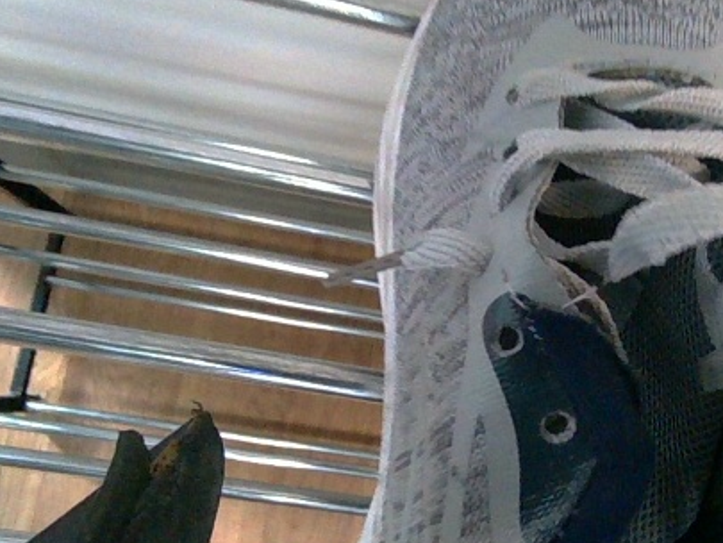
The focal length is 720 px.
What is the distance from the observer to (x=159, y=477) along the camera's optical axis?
8.5 cm

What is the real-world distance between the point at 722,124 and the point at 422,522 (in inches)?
3.18

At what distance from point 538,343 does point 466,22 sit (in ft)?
0.30

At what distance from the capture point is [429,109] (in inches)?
6.23

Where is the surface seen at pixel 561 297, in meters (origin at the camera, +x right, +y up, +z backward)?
(0.028, -0.004, -0.097)

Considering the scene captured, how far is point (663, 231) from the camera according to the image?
8.7 cm

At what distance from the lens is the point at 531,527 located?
91 millimetres

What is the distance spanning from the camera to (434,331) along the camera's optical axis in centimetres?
12.1

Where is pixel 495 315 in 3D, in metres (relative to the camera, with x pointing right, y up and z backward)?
(0.020, -0.007, -0.106)

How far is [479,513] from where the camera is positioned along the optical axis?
0.10 meters

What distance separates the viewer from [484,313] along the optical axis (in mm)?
108

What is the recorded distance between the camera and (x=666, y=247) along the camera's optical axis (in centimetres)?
8.7

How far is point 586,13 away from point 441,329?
0.07 meters

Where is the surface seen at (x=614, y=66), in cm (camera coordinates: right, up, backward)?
(4.8, 3.9, -13.0)

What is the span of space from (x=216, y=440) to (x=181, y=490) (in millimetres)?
14

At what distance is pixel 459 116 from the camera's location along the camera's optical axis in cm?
14.9

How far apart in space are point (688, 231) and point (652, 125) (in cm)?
3.6
